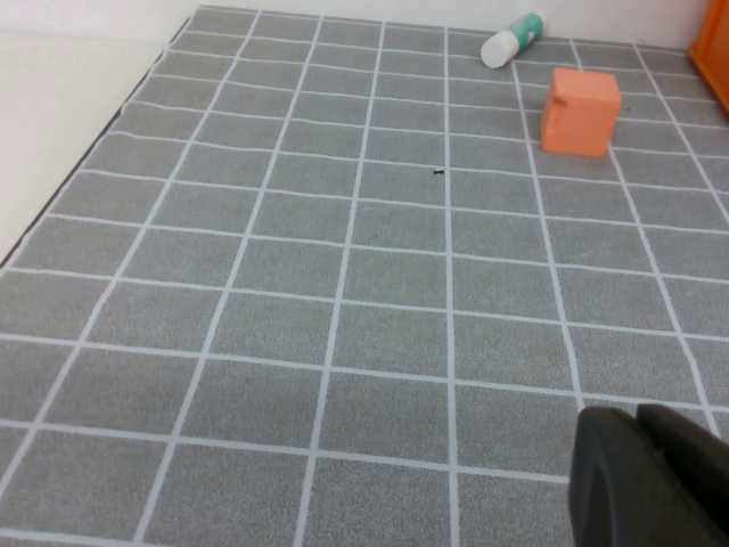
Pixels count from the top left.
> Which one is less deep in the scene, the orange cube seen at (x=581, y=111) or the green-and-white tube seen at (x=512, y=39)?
orange cube
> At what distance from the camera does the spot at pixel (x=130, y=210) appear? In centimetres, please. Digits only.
35.3
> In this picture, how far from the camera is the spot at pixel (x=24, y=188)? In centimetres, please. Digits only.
39.7
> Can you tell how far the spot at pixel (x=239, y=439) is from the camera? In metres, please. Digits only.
0.249
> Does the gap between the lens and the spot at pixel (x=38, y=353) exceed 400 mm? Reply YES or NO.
NO.
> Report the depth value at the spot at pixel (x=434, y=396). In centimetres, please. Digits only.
26.9
